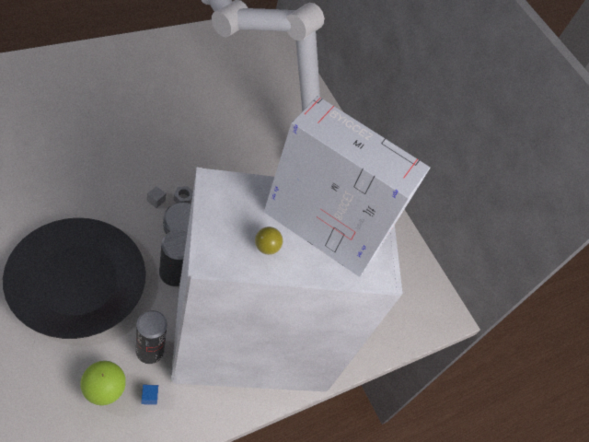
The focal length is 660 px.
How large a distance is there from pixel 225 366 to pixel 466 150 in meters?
0.638

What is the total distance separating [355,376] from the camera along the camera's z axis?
1.334 meters

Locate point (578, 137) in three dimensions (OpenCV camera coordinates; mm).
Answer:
(464, -136, 1080)

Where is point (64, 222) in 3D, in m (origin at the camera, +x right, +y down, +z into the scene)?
(-0.472, 0.003, 1.358)

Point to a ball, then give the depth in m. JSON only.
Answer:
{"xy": [269, 240], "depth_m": 0.912}

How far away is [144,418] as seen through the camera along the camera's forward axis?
1.202m

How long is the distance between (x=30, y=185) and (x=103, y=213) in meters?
0.166

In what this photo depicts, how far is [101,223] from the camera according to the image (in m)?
1.374

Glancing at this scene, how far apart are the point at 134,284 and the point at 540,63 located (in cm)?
85.7

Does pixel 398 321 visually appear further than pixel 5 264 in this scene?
Yes

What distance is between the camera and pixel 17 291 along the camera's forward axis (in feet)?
4.150

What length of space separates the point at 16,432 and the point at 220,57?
1.034 m

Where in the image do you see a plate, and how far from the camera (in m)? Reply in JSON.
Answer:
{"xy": [74, 278], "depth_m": 1.316}

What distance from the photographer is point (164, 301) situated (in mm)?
1334

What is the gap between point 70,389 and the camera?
120.2 cm

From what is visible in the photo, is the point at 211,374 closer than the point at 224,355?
No

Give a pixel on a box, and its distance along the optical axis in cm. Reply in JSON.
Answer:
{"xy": [341, 185], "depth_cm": 84.0}

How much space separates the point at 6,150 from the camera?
1.448 m

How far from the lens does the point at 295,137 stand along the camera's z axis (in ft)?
2.717

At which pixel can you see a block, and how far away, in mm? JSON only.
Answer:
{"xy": [155, 197], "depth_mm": 1429}
